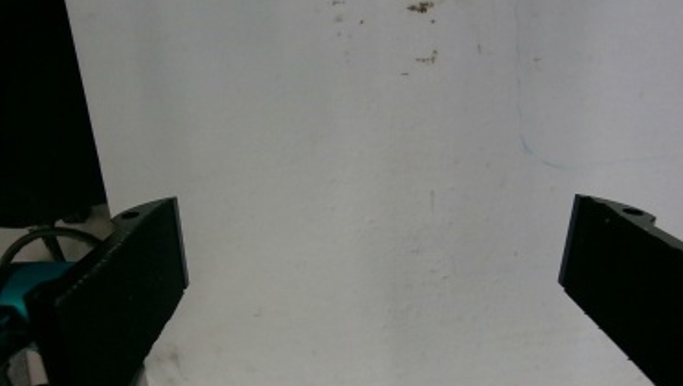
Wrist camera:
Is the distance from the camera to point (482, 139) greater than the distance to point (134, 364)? yes
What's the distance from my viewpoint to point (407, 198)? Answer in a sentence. The depth is 286 mm.
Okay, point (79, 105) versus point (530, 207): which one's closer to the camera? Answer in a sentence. Point (530, 207) is closer.
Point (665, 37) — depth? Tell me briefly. About 262 mm from the camera.
